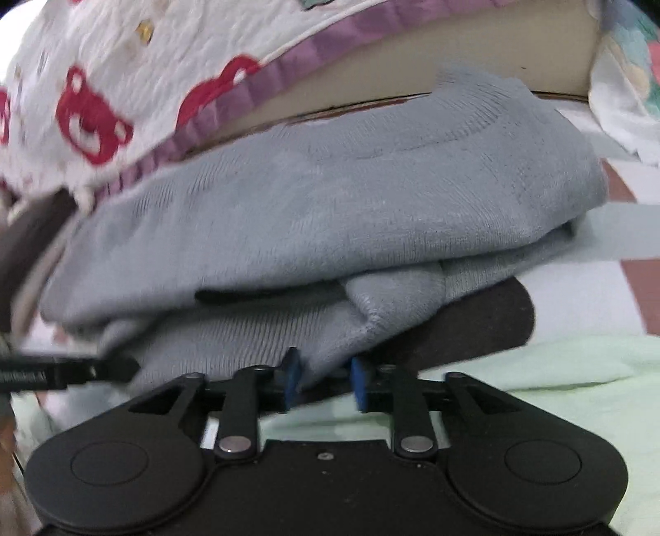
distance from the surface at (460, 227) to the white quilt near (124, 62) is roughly 57.9 cm
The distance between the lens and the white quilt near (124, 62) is 33.7 cm.
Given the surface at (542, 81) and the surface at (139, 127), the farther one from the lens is the surface at (139, 127).
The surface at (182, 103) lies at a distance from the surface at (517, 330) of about 54.5 cm.
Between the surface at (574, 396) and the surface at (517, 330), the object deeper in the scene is the surface at (517, 330).
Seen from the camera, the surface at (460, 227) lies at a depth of 15.9 cm.
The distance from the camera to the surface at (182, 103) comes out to 40.9 cm.
